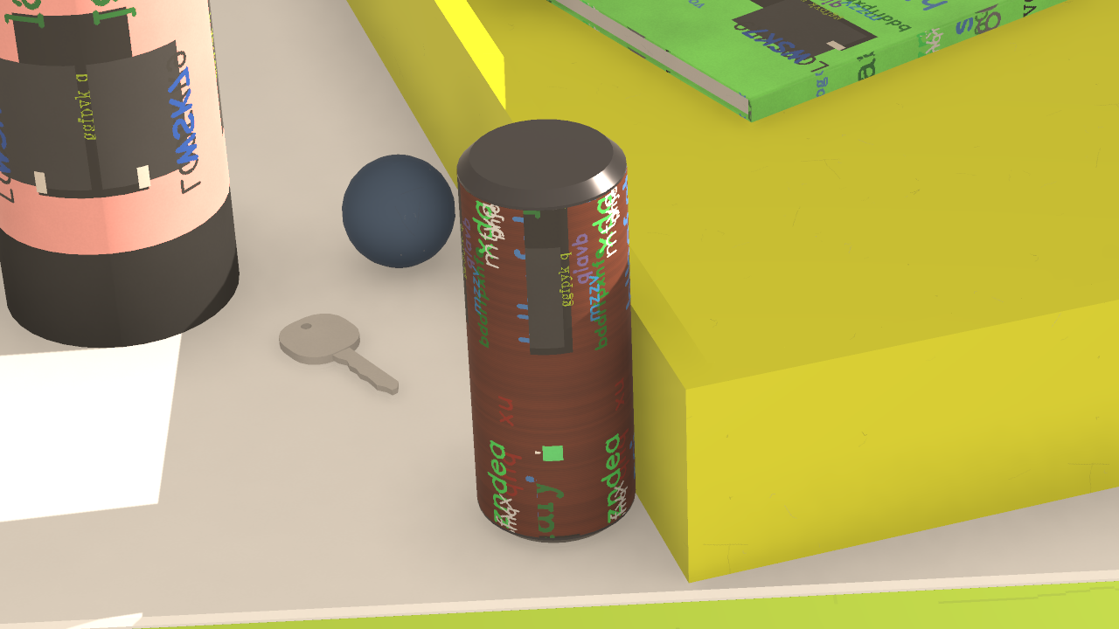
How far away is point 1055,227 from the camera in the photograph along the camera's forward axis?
1.124 m

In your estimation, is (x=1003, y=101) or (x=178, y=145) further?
(x=1003, y=101)

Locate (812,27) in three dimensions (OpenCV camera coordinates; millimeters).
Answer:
(107, -121, 1249)

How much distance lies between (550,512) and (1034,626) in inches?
13.35

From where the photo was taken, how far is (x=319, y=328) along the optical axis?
3.549 ft

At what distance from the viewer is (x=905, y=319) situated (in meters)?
1.073

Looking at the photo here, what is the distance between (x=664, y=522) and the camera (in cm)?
96.5

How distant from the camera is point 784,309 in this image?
3.549 feet

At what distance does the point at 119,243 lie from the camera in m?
1.059

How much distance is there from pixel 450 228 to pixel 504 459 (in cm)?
17.7

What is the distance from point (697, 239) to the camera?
1126 millimetres

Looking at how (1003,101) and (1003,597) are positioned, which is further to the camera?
(1003,101)

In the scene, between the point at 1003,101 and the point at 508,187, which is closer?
the point at 508,187

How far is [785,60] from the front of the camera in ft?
4.017

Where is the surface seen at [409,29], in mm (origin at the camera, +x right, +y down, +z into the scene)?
(-61, -116, 1200)

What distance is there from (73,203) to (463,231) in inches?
7.51

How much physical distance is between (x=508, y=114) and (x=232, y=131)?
19.2 cm
